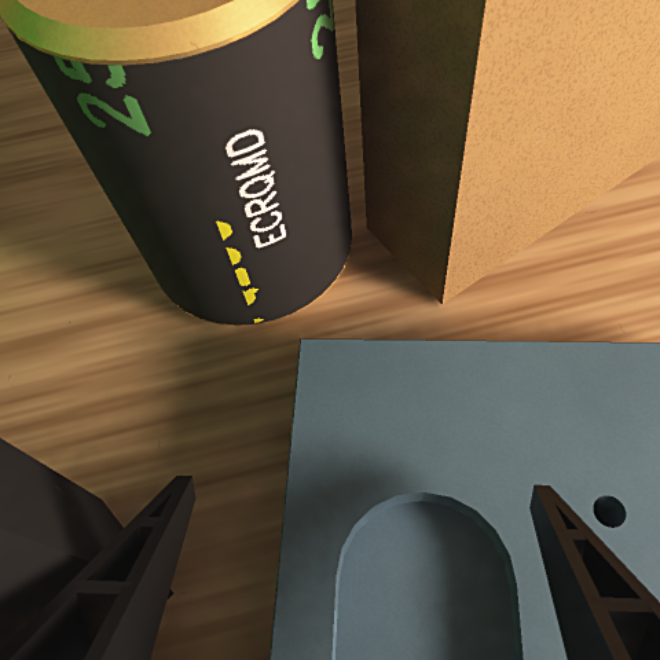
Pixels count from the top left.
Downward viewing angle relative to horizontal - 60 degrees
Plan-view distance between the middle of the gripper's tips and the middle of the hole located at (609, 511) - 6.0 cm
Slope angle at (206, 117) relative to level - 90 degrees
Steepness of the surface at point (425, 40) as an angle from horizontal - 90 degrees
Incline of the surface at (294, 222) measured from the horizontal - 90 degrees
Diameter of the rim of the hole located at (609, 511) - 0.8 cm
